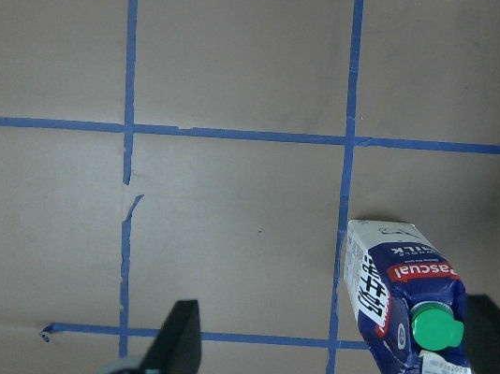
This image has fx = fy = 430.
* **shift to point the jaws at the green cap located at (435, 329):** 85 millimeters right, 81 millimeters down.
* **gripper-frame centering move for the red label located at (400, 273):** 65 millimeters right, 50 millimeters down.
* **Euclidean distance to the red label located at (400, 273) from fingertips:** 182 millimeters.
